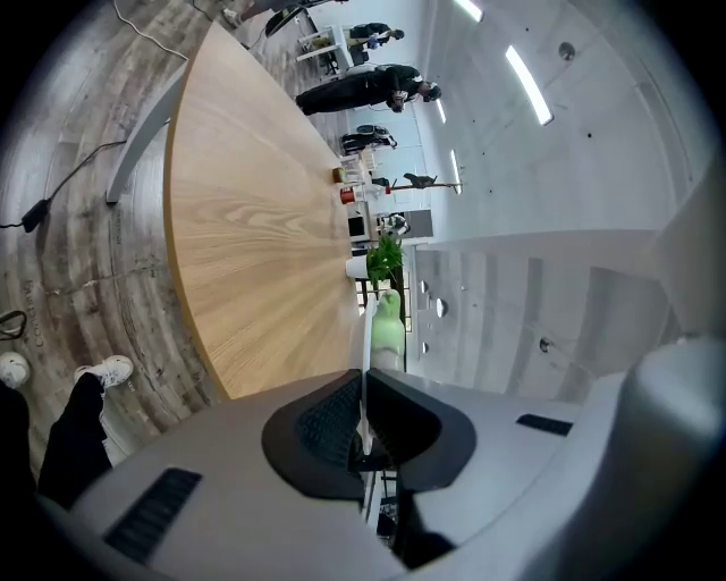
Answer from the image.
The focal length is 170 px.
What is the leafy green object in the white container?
A potted plant
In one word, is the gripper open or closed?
Closed
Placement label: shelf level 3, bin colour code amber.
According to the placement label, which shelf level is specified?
Shelf level 3
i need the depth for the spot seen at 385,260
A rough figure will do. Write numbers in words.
Two feet
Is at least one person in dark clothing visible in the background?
Yes, a person in dark clothing is visible in the background.
